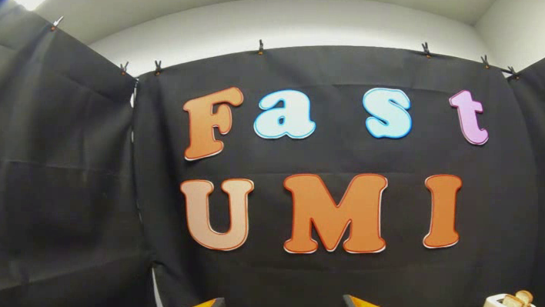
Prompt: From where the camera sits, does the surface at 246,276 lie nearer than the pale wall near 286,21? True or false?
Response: True

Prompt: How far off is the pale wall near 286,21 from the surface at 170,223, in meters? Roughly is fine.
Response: 1.26 m

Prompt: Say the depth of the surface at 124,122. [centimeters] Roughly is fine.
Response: 101 cm

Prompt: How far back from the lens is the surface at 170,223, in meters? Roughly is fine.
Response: 0.96 m

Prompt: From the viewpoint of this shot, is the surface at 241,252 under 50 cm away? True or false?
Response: False

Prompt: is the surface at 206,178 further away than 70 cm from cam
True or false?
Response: True

